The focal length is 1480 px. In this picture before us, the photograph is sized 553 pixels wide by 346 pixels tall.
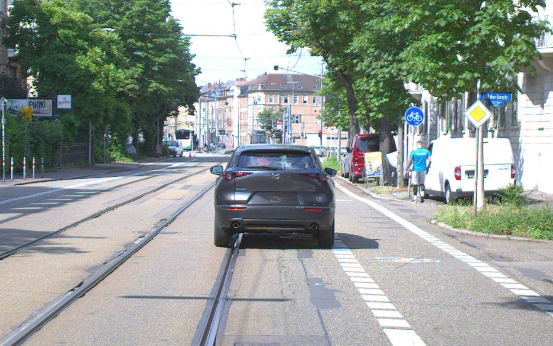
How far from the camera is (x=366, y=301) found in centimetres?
1482

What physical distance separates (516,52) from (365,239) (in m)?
7.60

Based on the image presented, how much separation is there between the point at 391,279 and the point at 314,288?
5.80 feet

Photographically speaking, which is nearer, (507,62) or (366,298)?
(366,298)

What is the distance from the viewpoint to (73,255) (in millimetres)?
19989

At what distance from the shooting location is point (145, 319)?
13022 mm

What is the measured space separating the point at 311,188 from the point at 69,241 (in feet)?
14.1

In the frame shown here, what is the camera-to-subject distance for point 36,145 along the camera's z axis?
6820 centimetres

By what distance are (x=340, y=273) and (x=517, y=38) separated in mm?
13696

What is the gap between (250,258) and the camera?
20.0m

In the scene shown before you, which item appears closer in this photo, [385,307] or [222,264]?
[385,307]

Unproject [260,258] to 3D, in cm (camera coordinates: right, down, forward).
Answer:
(-21, 114, 2005)

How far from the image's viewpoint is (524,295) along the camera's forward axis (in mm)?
16301

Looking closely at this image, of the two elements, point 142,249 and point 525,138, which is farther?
point 525,138

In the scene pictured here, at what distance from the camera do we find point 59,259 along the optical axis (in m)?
19.2

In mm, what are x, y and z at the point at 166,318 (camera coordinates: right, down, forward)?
(-966, 1271, 13047)

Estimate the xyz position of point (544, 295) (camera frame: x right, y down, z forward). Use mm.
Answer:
(2959, 1341, 16371)

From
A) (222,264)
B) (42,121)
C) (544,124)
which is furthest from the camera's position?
(42,121)

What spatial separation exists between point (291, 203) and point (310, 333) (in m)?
8.91

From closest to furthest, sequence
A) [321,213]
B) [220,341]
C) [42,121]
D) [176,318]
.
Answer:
[220,341]
[176,318]
[321,213]
[42,121]

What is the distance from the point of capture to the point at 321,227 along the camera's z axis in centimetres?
2101

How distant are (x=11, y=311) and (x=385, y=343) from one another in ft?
12.1

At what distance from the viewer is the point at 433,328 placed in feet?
42.2
